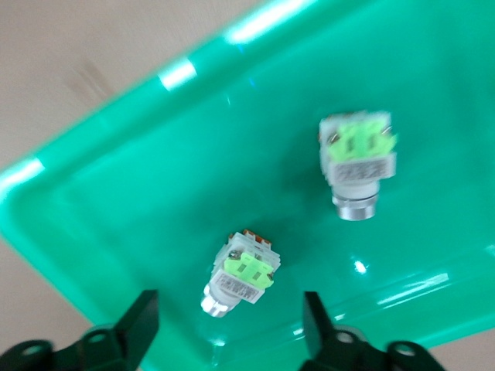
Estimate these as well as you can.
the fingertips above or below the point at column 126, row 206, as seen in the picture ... below
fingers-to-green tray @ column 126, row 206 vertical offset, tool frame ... up by 4cm
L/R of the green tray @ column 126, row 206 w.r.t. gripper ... left
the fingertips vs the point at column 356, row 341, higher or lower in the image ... higher
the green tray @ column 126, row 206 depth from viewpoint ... 22cm
